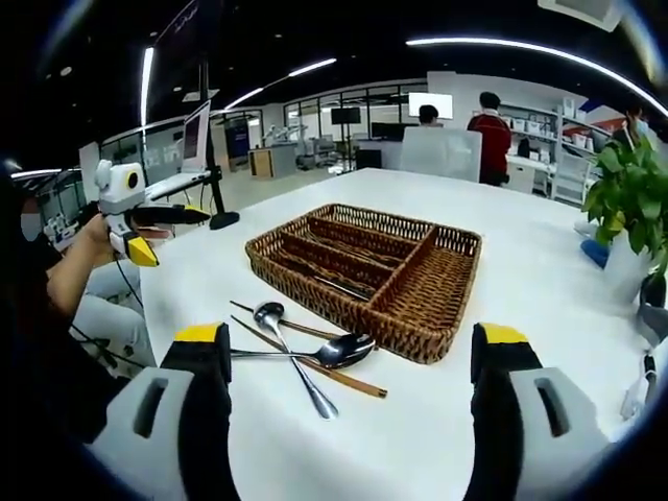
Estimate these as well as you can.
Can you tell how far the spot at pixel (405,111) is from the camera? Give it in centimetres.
Around 449.8 cm

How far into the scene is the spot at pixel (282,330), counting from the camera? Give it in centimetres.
Around 25.8 cm

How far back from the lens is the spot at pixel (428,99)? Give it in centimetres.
Around 237.4 cm

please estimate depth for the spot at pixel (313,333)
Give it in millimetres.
Around 252 mm

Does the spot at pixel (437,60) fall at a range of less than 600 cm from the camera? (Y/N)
Y

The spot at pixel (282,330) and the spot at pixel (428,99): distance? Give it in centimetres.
Around 305.8 cm

